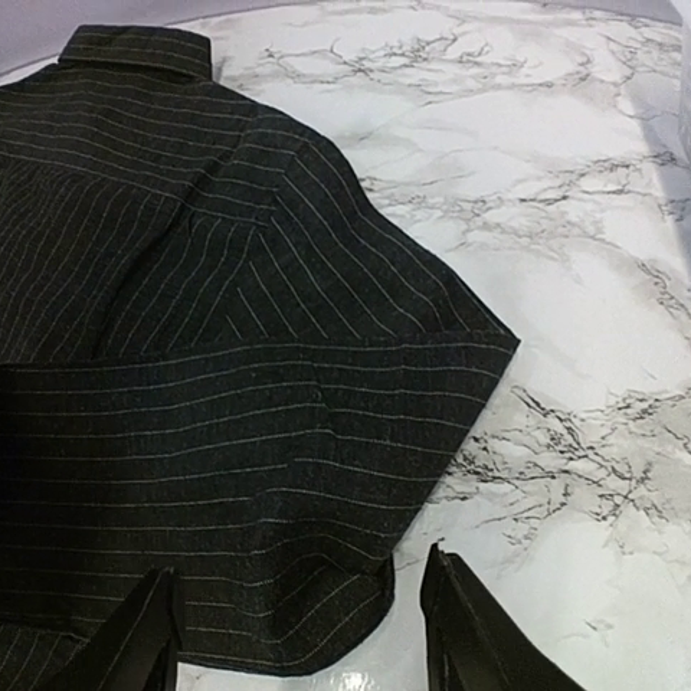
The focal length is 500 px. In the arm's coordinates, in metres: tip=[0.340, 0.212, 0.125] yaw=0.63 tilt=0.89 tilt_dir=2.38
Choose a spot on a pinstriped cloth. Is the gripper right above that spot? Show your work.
Pinstriped cloth: at (229, 377)
Spot straight below the gripper: (344, 571)
Gap right in the image ≈ -0.050 m
Gap up in the image ≈ 0.087 m
Image right, in the arm's axes = (cos(yaw), sin(yaw)) = (cos(0.63), sin(0.63)) = (0.808, 0.589)
Image up, in the arm's axes = (-sin(yaw), cos(yaw)) = (-0.589, 0.808)
Move = gap right × image right + gap up × image up = -0.050 × (0.808, 0.589) + 0.087 × (-0.589, 0.808) = (-0.092, 0.041) m
New position = tip + move = (0.340, 0.212) + (-0.092, 0.041) = (0.248, 0.253) m
Length of the move = √((-0.092)² + 0.041²) = 0.101 m
Lined up (within 0.02 m)? 0.101 ≥ 0.02, so no
